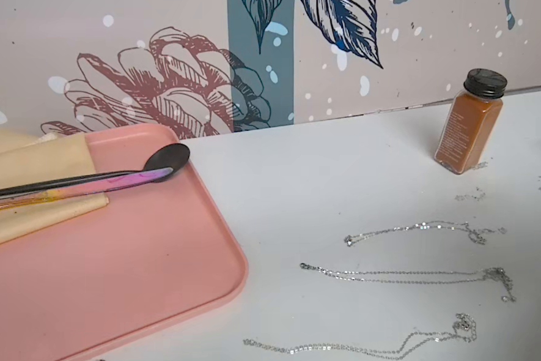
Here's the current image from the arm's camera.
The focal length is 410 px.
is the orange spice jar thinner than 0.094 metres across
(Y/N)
Y.
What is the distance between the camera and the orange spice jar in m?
0.447
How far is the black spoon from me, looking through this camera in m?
0.440
